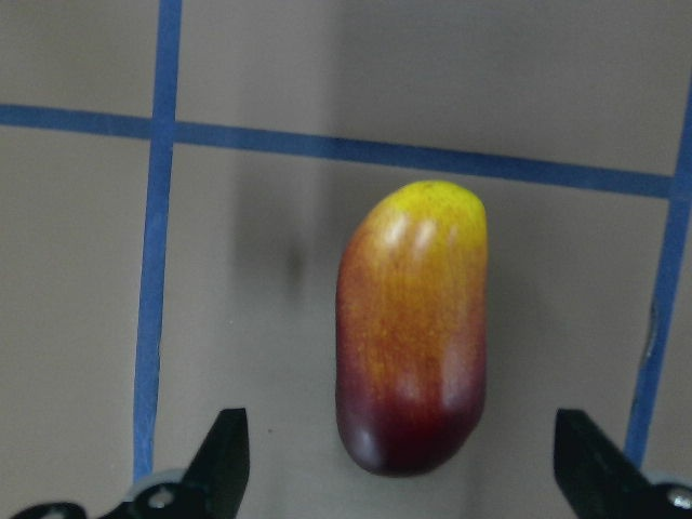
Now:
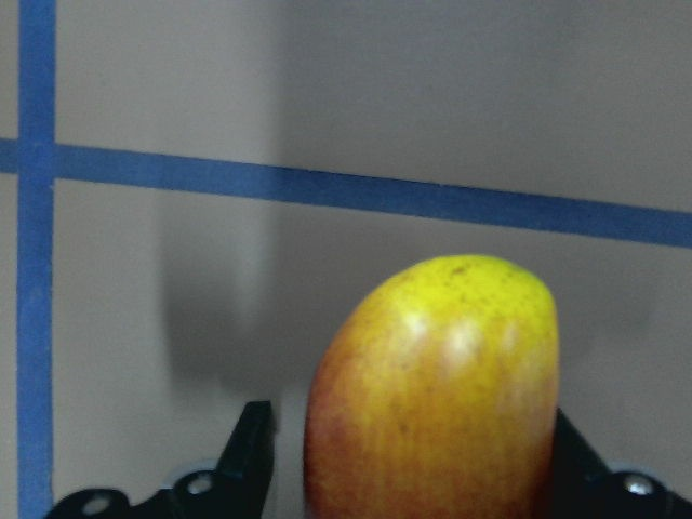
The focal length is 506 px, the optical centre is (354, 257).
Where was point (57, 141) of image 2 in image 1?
[177, 119]
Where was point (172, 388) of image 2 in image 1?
[243, 284]
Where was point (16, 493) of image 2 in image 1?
[135, 357]
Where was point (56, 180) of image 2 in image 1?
[175, 144]
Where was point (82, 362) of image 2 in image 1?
[185, 265]
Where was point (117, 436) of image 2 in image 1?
[205, 317]
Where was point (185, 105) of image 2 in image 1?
[260, 96]
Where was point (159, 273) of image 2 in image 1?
[239, 205]
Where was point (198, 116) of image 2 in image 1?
[268, 103]
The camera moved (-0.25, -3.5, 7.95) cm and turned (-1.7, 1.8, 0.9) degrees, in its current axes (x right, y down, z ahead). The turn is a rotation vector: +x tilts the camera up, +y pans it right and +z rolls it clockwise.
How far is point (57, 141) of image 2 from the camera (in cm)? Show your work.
Same point in image 1: (177, 119)
Lens distortion: small
Corrected for the turn = (177, 119) rotated by (1.7, -1.8, -0.9) degrees = (155, 104)
Parallax in x = 155 - 57 = 98 px
Pixels from centre = 155 - 354 = -199 px
Depth = (focal length * move right - pixels from centre * move ahead) / parallax = (506 * (-0.25) - (-199) * 7.95) / 98 = (-126.5 - (-1582.05)) / 98 = 1455.55 / 98 = 14.9 cm
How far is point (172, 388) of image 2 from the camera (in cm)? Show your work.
Same point in image 1: (243, 284)
Lens distortion: small
Corrected for the turn = (243, 284) rotated by (1.7, -1.8, -0.9) degrees = (227, 271)
Parallax in y = 271 - 388 = -117 px
Pixels from centre = 271 - 257 = 14 px
Depth = (focal length * move down - pixels from centre * move ahead) / parallax = (506 * (-3.5) - 14 * 7.95) / (-117) = (-1771 - 111.3) / (-117) = -1882.3 / (-117) = 16.1 cm
